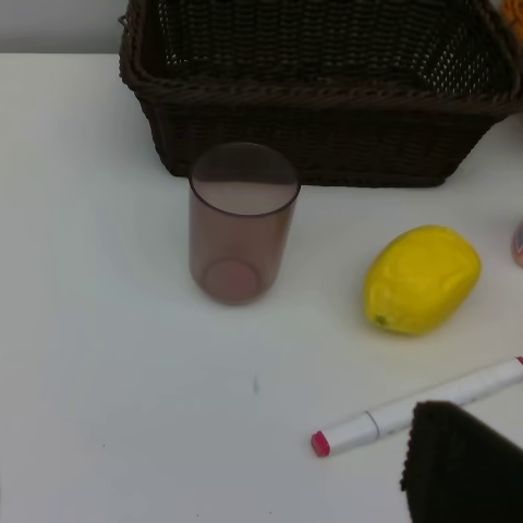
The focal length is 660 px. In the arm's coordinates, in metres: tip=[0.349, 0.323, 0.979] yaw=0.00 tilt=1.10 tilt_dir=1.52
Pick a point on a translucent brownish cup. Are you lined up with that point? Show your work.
Translucent brownish cup: at (242, 224)
Going straight down, the gripper lands: below the image
Error right in the image ≈ 0.047 m
Error up in the image ≈ 0.208 m
Image right, in the arm's axes = (cos(yaw), sin(yaw)) = (cos(0.00), sin(0.00)) = (1.000, 0.000)
Image up, in the arm's axes = (-sin(yaw), cos(yaw)) = (0.000, 1.000)
Move = error right × image right + error up × image up = 0.047 × (1.000, 0.000) + 0.208 × (0.000, 1.000) = (0.047, 0.208) m
Goal = tip + move = (0.349, 0.323) + (0.047, 0.208) = (0.396, 0.531) m
Length of the move = √(0.047² + 0.208²) = 0.213 m
Lined up (within 0.02 m)? 0.213 ≥ 0.02, so no
